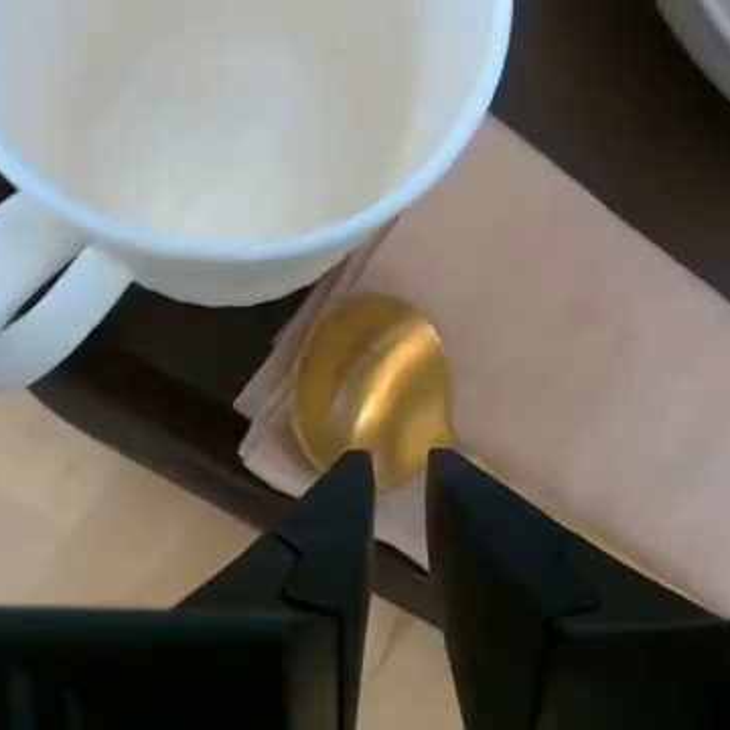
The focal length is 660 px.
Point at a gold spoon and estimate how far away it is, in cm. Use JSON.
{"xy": [376, 382], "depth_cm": 15.9}
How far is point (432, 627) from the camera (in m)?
0.185
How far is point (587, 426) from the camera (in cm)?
19.4
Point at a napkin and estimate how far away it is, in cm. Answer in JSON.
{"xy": [660, 424], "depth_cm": 19.7}
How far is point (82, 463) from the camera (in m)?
0.173
